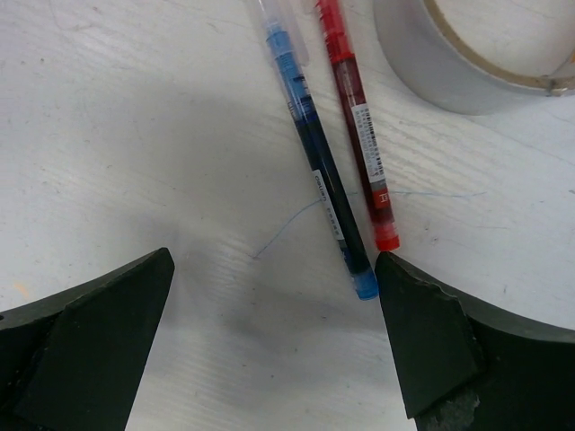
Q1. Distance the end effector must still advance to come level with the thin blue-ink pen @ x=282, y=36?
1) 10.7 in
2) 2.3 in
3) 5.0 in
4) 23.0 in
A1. 2) 2.3 in

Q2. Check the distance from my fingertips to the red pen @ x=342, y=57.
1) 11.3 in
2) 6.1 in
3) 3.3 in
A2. 3) 3.3 in

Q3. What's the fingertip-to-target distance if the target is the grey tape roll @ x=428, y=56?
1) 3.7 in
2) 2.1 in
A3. 1) 3.7 in

